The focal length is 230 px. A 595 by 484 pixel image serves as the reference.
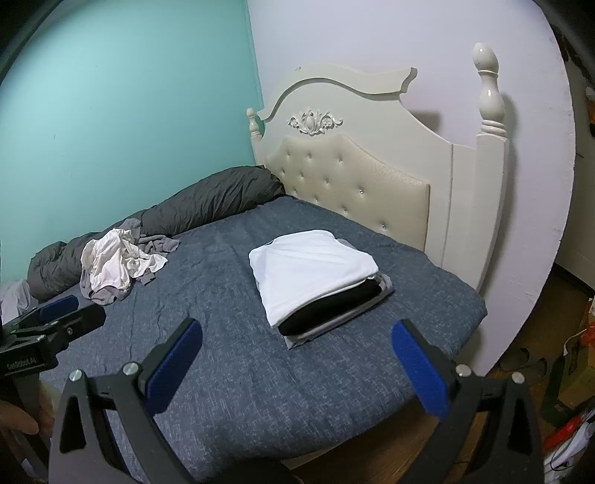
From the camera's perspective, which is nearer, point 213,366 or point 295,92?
point 213,366

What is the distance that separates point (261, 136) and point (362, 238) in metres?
1.002

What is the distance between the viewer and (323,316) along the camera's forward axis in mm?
419

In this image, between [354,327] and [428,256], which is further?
[428,256]

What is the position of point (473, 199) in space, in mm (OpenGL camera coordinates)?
(378, 124, -370)

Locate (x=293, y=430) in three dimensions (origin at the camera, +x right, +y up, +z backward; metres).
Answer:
(-0.002, -0.262, -0.282)

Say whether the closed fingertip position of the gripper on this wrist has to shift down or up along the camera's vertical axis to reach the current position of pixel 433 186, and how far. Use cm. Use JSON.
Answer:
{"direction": "up", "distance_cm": 20.7}

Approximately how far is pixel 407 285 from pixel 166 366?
505 mm

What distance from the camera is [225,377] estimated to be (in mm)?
388

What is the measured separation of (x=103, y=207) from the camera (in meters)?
1.011

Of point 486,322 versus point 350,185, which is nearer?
point 486,322

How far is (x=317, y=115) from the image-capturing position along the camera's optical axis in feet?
2.305

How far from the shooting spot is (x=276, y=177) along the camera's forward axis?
1.142 meters

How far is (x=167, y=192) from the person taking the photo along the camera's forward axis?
1.204 m

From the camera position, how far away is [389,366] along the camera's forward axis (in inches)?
13.40

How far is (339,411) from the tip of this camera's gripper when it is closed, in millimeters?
271

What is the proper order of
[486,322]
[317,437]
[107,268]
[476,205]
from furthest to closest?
[107,268], [486,322], [476,205], [317,437]

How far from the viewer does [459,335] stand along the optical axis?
345mm

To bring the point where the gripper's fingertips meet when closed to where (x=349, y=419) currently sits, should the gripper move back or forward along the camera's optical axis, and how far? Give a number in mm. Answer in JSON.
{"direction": "forward", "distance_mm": 160}

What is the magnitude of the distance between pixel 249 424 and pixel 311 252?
386 mm

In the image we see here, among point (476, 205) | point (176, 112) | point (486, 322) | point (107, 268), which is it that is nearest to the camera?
point (476, 205)

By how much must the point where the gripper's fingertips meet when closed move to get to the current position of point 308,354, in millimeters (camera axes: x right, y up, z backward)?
(23, -142, -276)

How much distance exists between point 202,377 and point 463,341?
20.50 inches

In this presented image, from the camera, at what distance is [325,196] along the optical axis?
0.868 m

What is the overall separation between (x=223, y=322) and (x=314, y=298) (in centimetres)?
26.3

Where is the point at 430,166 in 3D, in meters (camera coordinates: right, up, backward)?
(0.315, 0.215, -0.442)

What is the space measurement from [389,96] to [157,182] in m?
1.270
